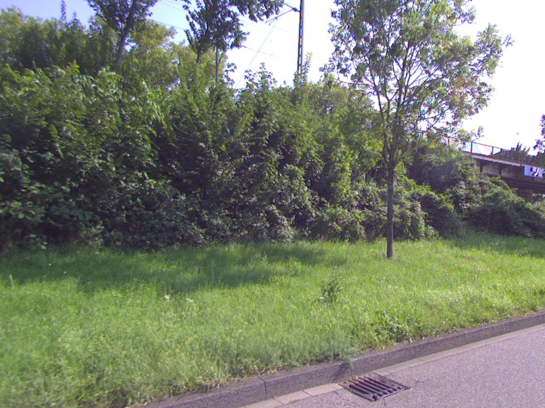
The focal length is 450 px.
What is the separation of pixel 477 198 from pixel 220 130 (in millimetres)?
14501

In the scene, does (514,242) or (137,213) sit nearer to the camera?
(137,213)

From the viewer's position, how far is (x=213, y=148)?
39.2 feet

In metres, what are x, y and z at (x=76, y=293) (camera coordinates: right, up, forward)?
(-2.51, -1.12, 5.97)

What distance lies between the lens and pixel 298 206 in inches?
518

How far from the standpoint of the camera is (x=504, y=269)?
10.8 meters

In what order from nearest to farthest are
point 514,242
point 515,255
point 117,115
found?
point 117,115, point 515,255, point 514,242

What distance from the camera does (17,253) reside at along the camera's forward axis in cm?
810

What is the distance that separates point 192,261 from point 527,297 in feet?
19.7

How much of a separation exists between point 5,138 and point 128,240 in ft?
9.62

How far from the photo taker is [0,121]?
9.25m

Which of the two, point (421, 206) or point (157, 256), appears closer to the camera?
point (157, 256)

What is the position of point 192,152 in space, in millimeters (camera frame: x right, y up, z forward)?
(-2040, 1268, 11967)

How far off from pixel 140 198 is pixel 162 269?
267 cm

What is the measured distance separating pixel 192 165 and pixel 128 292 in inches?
246

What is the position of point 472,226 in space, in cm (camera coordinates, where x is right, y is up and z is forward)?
(895, -95, 1955)

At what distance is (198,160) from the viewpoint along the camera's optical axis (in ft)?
39.3

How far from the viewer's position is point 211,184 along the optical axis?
11.6 meters

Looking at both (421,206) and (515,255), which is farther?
(421,206)

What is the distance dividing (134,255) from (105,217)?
1.46m

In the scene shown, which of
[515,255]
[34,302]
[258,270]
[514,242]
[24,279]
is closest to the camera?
[34,302]

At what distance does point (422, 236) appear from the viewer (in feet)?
49.4

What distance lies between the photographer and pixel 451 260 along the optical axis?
11.6m
